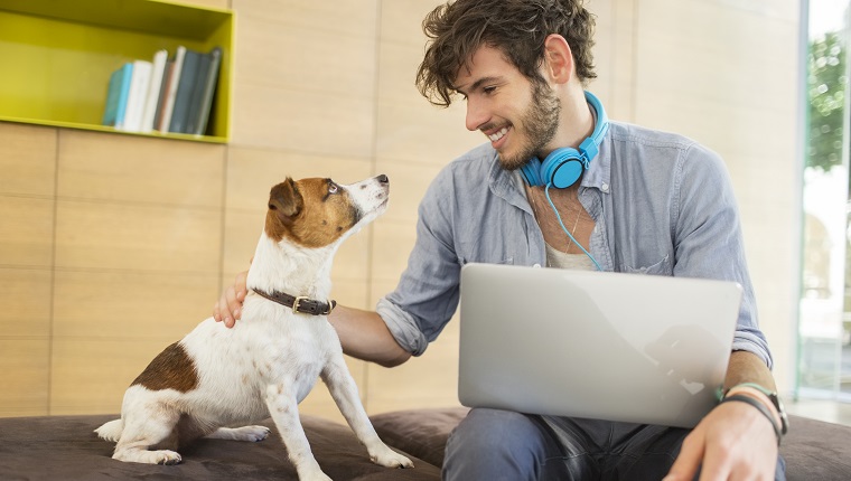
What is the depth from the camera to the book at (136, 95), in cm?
326.2
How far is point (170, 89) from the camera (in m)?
3.307
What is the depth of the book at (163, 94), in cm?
330.3
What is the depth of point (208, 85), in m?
3.381
